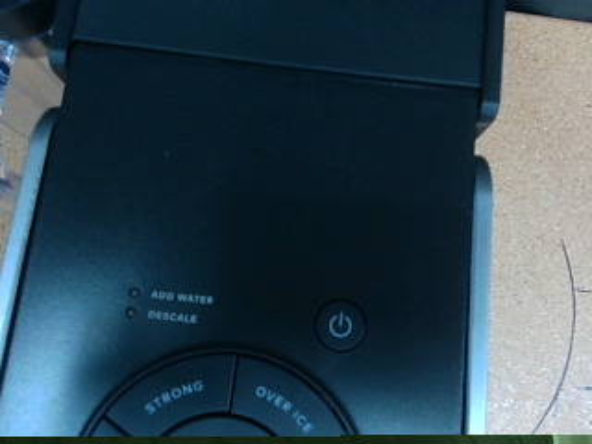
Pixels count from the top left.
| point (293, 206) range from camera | 5.6 in |
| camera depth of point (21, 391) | 5.2 in |
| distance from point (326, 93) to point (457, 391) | 3.2 in |
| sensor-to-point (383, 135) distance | 5.8 in |
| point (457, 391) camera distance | 5.3 in |
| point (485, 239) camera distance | 5.6 in |
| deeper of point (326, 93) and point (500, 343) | point (500, 343) |
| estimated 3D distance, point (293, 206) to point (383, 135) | 1.2 in |
